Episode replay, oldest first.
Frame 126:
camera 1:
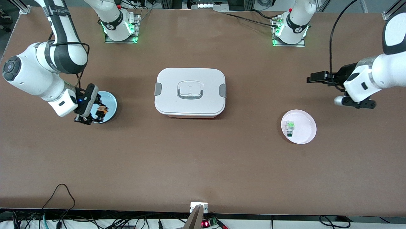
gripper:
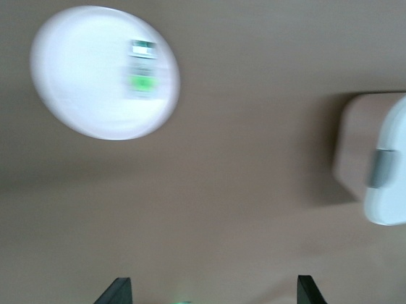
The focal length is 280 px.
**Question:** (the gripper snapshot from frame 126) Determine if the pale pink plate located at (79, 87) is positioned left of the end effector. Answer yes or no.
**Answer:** Yes.

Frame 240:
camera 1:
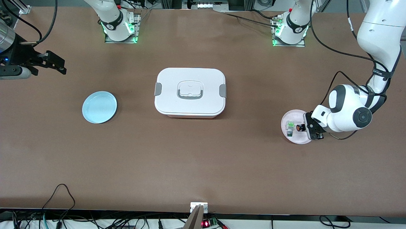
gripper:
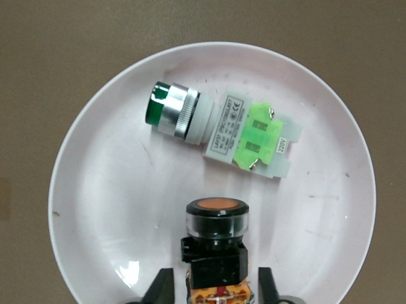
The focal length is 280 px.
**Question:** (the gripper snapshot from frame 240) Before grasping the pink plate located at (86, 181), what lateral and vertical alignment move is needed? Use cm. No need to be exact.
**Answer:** Left 7 cm / up 6 cm.

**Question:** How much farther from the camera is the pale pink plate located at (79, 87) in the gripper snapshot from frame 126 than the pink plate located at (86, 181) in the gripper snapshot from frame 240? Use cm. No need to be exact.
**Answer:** 26 cm.

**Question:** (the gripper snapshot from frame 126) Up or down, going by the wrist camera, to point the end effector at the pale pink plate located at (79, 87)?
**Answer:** Up.

